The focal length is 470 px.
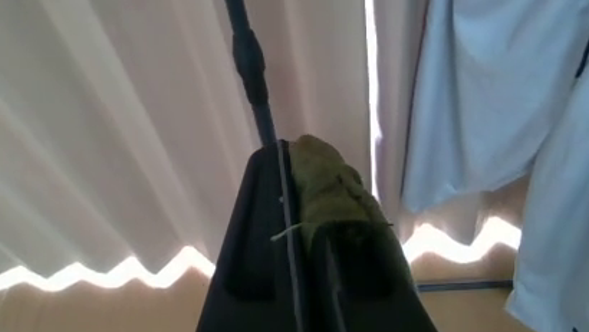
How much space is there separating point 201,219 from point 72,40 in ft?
1.701

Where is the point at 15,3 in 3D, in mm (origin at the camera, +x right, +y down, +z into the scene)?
(-435, -253, 710)

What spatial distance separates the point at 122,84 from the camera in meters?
0.801

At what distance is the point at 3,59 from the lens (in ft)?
2.500

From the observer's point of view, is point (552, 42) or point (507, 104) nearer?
point (552, 42)

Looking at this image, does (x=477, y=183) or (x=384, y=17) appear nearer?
(x=384, y=17)

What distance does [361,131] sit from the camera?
2.983ft

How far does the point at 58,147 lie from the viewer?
930 millimetres

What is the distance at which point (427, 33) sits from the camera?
0.741 m

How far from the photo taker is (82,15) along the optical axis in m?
0.697

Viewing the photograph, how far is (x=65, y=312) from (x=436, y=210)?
108.3cm

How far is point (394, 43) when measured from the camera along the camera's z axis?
0.751 metres

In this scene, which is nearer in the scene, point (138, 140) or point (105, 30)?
point (105, 30)

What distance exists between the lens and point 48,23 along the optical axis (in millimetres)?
749

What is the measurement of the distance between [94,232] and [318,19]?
2.708 ft

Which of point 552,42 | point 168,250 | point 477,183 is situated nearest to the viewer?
point 552,42

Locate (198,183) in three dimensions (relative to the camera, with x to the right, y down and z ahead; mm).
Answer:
(-214, 39, 1042)

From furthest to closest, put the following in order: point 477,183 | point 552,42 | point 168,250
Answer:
point 168,250, point 477,183, point 552,42

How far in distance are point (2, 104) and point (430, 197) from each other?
33.97 inches

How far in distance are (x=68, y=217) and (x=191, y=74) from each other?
1.800ft

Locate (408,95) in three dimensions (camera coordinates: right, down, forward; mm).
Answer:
(195, -121, 842)

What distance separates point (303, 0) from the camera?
744mm

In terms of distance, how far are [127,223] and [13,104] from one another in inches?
16.80
